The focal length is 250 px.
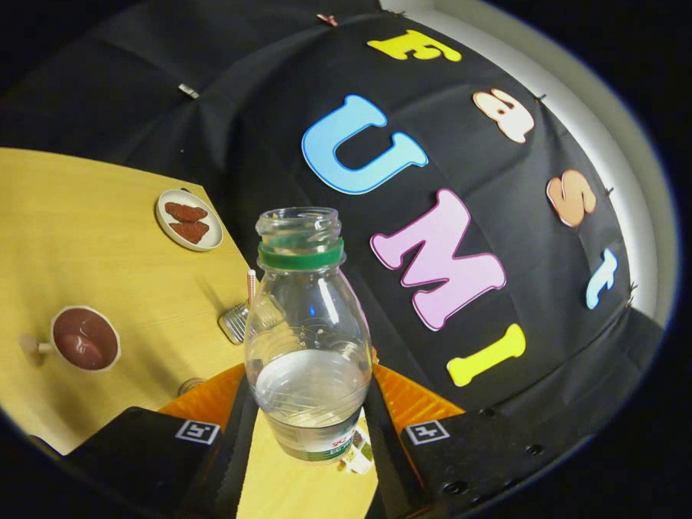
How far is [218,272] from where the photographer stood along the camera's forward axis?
56.9cm

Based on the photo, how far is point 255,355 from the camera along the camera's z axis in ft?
0.305

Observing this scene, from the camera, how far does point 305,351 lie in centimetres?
9.0

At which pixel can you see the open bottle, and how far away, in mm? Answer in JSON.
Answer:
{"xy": [307, 339], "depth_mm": 89}

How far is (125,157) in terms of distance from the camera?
25.16 inches

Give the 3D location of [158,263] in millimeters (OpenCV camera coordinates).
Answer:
(-377, 8, 411)

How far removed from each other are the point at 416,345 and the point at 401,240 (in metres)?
0.350

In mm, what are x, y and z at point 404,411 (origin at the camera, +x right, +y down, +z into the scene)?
(27, 73, 87)

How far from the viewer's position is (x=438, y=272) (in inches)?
26.13

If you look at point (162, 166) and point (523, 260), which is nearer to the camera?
point (523, 260)

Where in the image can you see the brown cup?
[84,339]

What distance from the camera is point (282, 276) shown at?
88mm

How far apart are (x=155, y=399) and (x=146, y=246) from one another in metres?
0.349

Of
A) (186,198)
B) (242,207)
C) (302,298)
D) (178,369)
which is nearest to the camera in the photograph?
(302,298)

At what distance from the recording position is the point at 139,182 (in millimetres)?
478

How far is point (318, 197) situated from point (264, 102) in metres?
0.462

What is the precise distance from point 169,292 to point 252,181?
46.6cm

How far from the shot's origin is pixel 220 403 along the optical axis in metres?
0.084

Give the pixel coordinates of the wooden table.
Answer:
(46, 232)

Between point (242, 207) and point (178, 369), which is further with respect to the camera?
point (242, 207)
